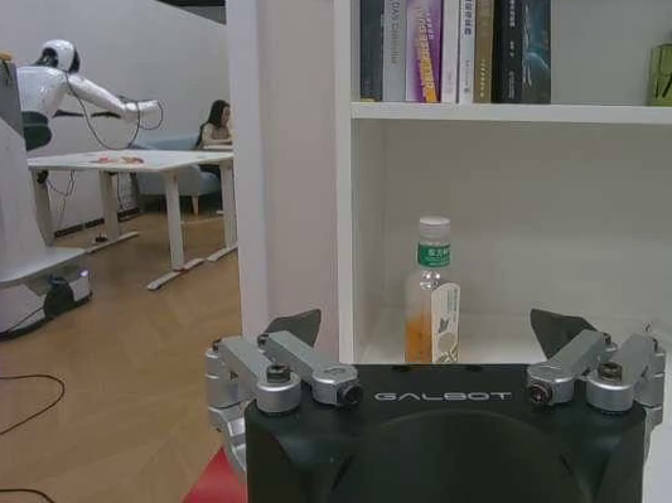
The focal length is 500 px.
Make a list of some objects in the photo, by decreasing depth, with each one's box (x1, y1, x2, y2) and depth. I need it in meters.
blue armchair: [131, 135, 221, 214]; 5.041 m
white table: [29, 150, 237, 290]; 3.131 m
clear plastic bottle: [405, 217, 460, 363]; 0.607 m

